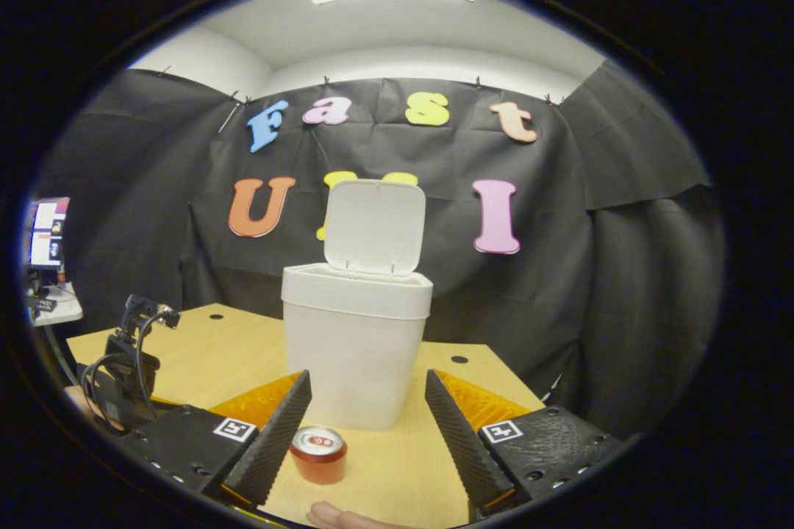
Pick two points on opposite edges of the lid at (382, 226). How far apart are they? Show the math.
Actual size ≈ 19.4 cm
Edges: (326, 221), (423, 231)
Size in pixels = √((423 − 326)² + (231 − 221)²) = 98 px
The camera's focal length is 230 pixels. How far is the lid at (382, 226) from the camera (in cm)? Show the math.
Distance = focal length × actual size / size in pixels = 230 × 19.4 / 98 = 45.5 cm
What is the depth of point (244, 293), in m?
0.891
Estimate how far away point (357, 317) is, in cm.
27.1
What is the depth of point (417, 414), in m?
0.367
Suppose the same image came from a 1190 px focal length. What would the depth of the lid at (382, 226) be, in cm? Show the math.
Distance = focal length × actual size / size in pixels = 1190 × 19.4 / 98 = 235.6 cm
